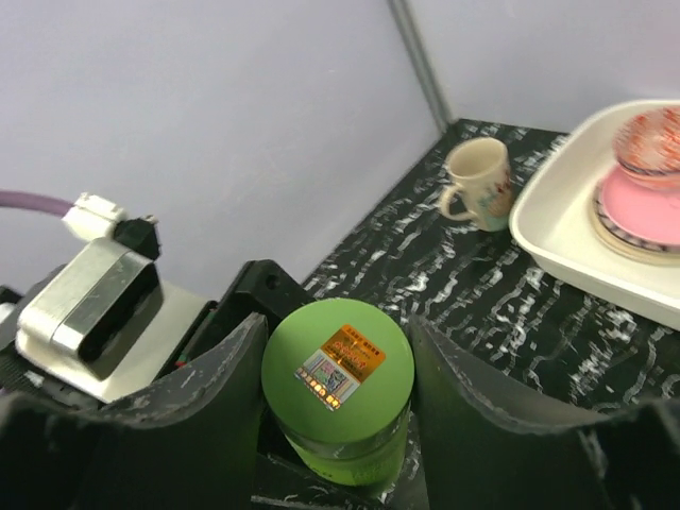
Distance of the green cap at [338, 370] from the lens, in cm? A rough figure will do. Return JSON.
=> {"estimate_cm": 13}
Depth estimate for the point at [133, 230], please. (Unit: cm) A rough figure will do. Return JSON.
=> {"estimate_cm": 16}
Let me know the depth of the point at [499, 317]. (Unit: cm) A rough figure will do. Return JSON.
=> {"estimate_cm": 62}
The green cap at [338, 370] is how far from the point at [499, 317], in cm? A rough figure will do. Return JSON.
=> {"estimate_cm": 55}
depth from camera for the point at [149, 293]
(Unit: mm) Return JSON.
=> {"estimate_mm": 162}
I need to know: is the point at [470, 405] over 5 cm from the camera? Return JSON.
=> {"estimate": true}
